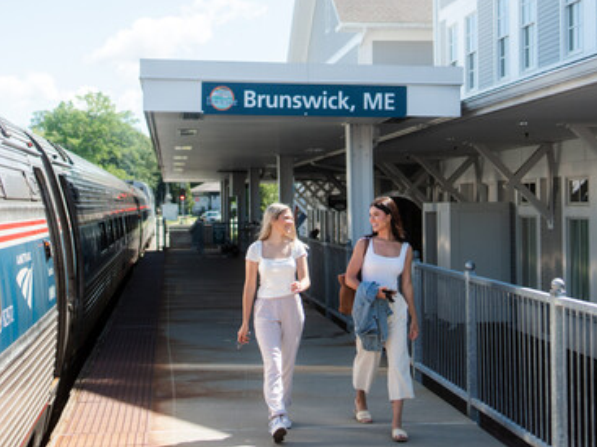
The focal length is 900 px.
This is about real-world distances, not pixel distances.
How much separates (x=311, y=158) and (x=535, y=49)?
24.4ft

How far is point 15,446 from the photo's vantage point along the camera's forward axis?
18.9ft

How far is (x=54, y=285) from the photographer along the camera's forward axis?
8.03 m

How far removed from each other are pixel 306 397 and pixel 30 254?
9.06ft

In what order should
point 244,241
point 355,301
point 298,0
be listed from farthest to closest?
point 298,0
point 244,241
point 355,301

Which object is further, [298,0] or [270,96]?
[298,0]

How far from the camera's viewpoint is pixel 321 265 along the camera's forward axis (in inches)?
564

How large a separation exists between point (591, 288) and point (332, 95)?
18.3ft

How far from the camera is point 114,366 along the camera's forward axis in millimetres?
9830

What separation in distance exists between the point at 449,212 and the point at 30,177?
9070 mm

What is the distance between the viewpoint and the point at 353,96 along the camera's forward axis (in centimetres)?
1014

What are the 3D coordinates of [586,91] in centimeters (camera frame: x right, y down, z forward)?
(260, -119, 810)

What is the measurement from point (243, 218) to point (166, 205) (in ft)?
72.5

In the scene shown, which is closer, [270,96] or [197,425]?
[197,425]

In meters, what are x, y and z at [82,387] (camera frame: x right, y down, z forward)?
(-2.06, 1.56, 8.62)

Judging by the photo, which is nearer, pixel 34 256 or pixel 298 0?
pixel 34 256

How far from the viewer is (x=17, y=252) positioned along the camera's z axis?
6391mm

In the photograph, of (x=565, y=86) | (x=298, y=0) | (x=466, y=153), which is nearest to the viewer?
(x=565, y=86)

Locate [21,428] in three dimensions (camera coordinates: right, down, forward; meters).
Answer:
(-1.83, 1.36, 6.02)

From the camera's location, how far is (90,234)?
1248 cm

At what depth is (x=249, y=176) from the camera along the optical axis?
98.3 ft

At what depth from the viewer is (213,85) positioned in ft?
31.5

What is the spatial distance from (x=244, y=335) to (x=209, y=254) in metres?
25.9
